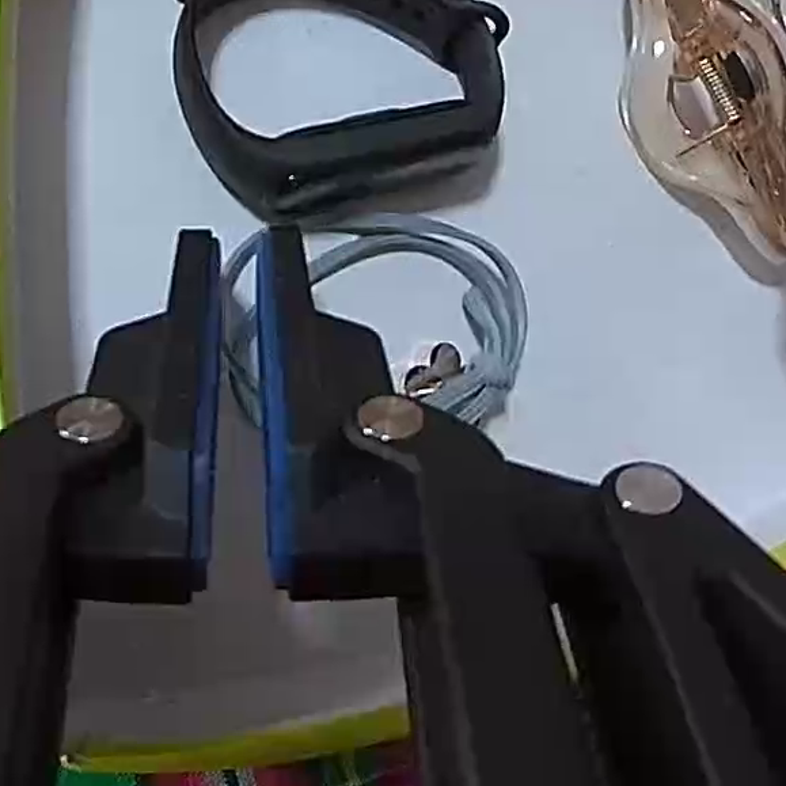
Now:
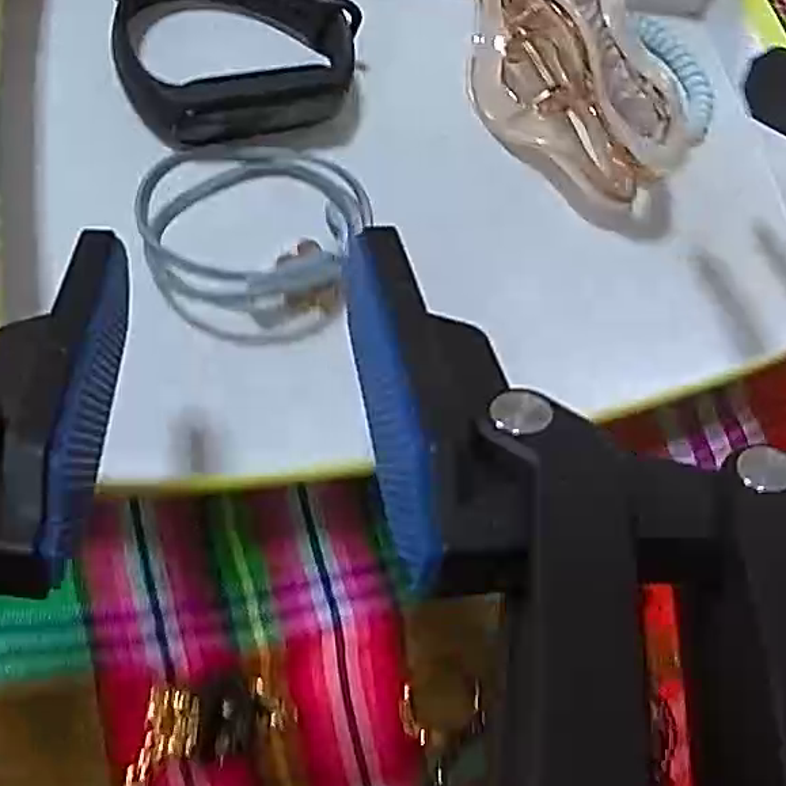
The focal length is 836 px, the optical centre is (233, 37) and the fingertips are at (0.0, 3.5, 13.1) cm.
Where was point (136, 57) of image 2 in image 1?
[207, 83]
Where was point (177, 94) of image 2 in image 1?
[271, 149]
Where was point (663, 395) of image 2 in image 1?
out of view
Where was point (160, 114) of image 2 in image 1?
[248, 175]
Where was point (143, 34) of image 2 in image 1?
[215, 46]
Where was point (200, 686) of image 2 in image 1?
out of view
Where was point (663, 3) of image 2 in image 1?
out of view
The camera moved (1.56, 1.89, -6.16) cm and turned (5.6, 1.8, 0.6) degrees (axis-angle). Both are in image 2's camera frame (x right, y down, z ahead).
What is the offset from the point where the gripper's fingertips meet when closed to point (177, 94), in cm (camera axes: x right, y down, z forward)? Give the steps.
In image 1: (271, 149)
Lens distortion: small
Without the rotation = (271, 149) rotated by (-5.6, -1.8, -0.6) degrees = (247, 233)
Shift in y = 233 - 94 = 139 px
Pixels from centre = 233 - 37 = 196 px
Depth = (focal length * move down - pixels from centre * move ahead) / shift = (836 * 1.89 - 196 * (-6.16)) / 139 = (1580.04 - (-1207.36)) / 139 = 2787.4 / 139 = 20.1 cm
Right of the camera = (x - centre x) * depth / focal length = (177 - 233) * 20.1 / 836 = -1.3 cm
Down from the camera = (y - centre y) * depth / focal length = (94 - 37) * 20.1 / 836 = 1.4 cm
From the fingertips = (right, down, depth) - fingertips = (-1.3, 1.4, 20.1) - (0.0, 3.5, 13.1) = (-1.3, -2.1, 7.0) cm
Would closing now pinch that exact spot? no
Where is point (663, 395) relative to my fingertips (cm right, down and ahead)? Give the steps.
In image 1: out of view, so can't triangulate
Depth: about 16.6 cm
Right of the camera: about 10.2 cm
Down from the camera: about 8.5 cm
From the fingertips = (right, down, depth) - fingertips = (10.2, 8.5, 16.6) - (0.0, 3.5, 13.1) = (10.2, 5.0, 3.5) cm
Would closing now pinch that exact spot? no
